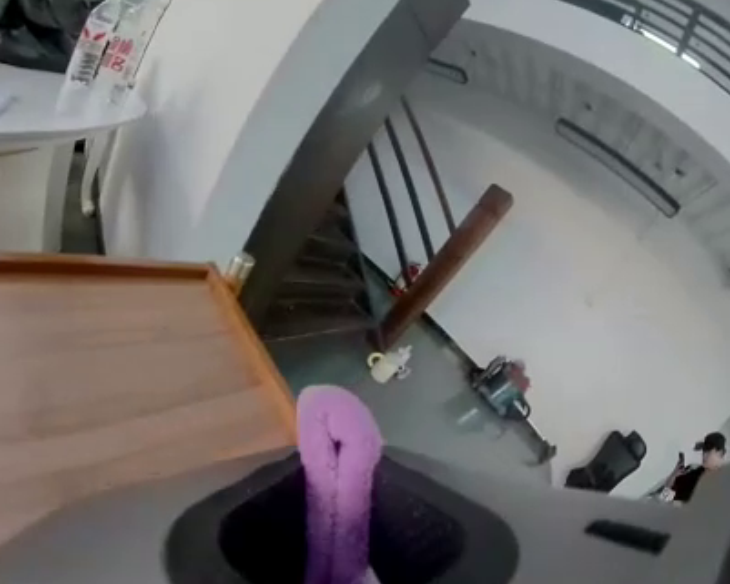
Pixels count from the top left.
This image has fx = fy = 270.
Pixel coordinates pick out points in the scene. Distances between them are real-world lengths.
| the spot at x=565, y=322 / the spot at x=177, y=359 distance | 279.0 cm |
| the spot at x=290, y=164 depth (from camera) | 39.6 cm |
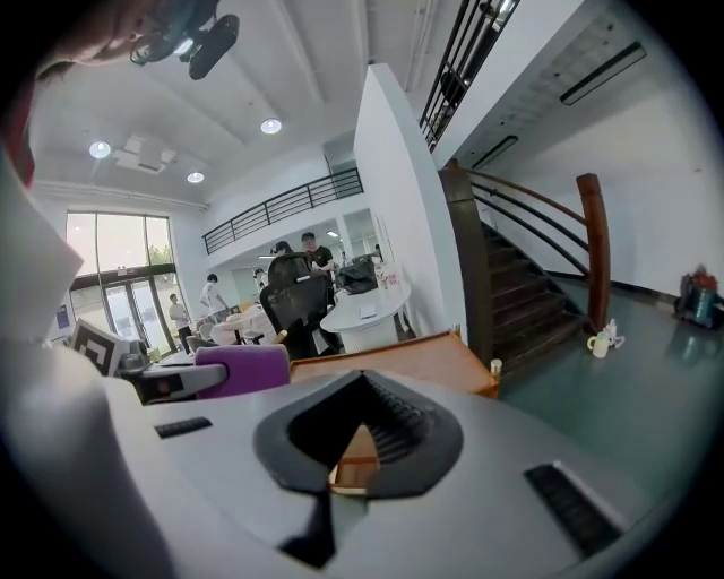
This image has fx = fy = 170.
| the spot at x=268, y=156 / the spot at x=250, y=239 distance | 237.8 cm |
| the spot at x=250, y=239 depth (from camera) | 410.6 cm |
